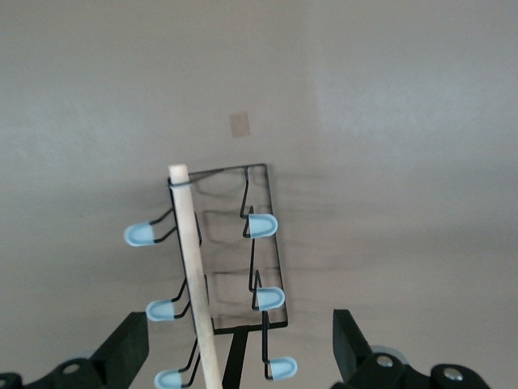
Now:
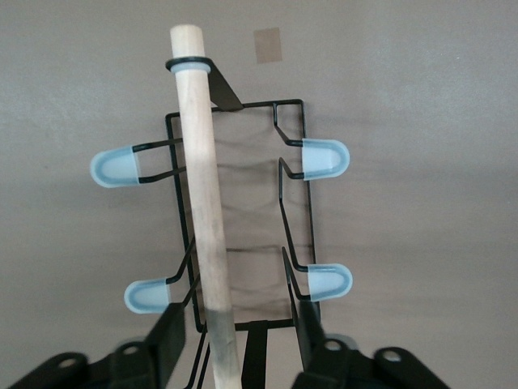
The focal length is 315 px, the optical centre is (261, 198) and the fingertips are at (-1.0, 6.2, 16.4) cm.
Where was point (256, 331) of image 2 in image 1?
[239, 333]
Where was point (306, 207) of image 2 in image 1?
[273, 239]
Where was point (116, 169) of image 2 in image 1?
[140, 235]
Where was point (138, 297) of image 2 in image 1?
[155, 311]
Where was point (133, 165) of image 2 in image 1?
[150, 232]
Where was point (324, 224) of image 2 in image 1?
[288, 252]
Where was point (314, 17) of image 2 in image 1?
[272, 104]
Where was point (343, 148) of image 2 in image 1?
[273, 219]
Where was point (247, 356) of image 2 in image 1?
[231, 353]
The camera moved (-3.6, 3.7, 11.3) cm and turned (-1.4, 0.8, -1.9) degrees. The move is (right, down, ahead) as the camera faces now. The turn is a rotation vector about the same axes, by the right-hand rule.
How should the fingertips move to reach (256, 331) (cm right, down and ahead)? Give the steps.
Match in image 1: (239, 333)
Lens distortion: small
With the camera's turn undone = (239, 333) rotated by (1.4, -0.8, 1.9) degrees = (231, 323)
Disparity in x = 231 - 256 = -25 px
Pixels from centre = 231 - 261 = -30 px
Depth = (focal length * move right - pixels from centre * move ahead) / disparity = (315 * (-3.6) - (-30) * 11.3) / (-25) = (-1134 - (-339)) / (-25) = -795 / (-25) = 31.8 cm
Right of the camera = (x - centre x) * depth / focal length = (256 - 261) * 31.8 / 315 = -0.5 cm
Down from the camera = (y - centre y) * depth / focal length = (331 - 198) * 31.8 / 315 = 13.4 cm
From the fingertips = (right, down, depth) - fingertips = (-0.5, 13.4, 31.8) - (-1.0, 6.2, 16.4) = (0.5, 7.2, 15.4) cm
Between the fingers? no
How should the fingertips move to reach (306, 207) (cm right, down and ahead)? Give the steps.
Match in image 1: (273, 239)
Lens distortion: small
With the camera's turn undone = (273, 239) rotated by (1.4, -0.8, 1.9) degrees = (267, 231)
Disparity in x = 267 - 306 = -39 px
Pixels from centre = 267 - 261 = 6 px
Depth = (focal length * move right - pixels from centre * move ahead) / disparity = (315 * (-3.6) - 6 * 11.3) / (-39) = (-1134 - 67.8) / (-39) = -1201.8 / (-39) = 30.8 cm
Right of the camera = (x - centre x) * depth / focal length = (306 - 261) * 30.8 / 315 = 4.4 cm
Down from the camera = (y - centre y) * depth / focal length = (207 - 198) * 30.8 / 315 = 0.9 cm
From the fingertips = (right, down, depth) - fingertips = (4.4, 0.9, 30.8) - (-1.0, 6.2, 16.4) = (5.4, -5.3, 14.4) cm
Between the fingers? no
